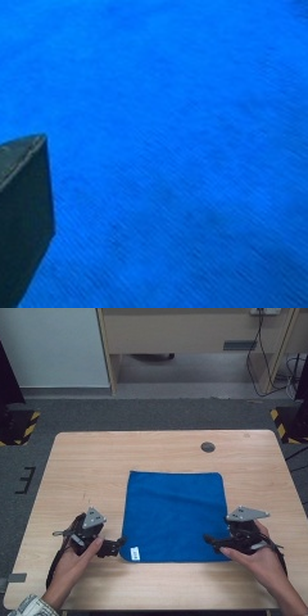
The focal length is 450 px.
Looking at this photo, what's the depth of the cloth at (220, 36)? It's roughly 7.1 inches from the lens.
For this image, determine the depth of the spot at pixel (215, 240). I'd say 5.5 inches.
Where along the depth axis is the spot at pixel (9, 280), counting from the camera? Looks like 3.1 inches.
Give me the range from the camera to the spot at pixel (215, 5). Maybe 7.5 inches.
